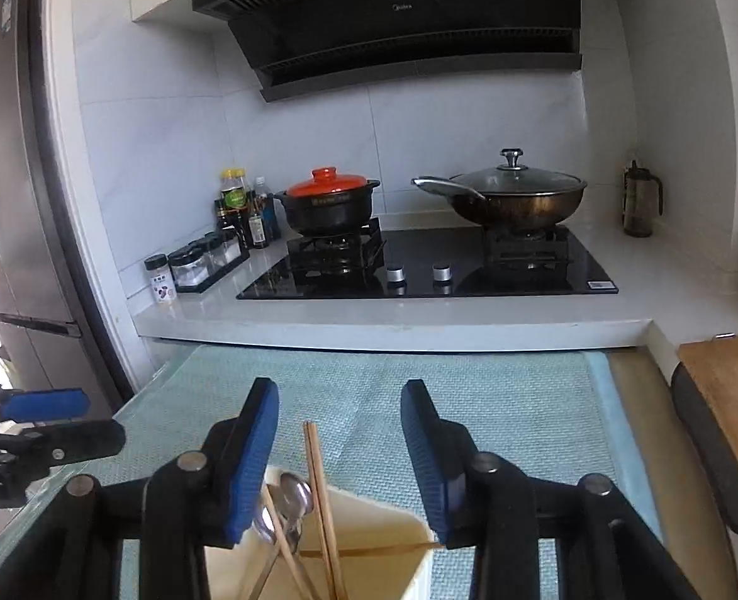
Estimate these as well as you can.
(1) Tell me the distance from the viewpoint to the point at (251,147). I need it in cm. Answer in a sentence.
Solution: I'd say 114.1 centimetres.
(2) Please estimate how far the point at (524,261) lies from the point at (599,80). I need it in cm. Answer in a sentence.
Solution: It comes to 63.1 centimetres.
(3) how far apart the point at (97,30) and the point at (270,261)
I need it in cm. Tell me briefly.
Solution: Close to 76.8 centimetres.
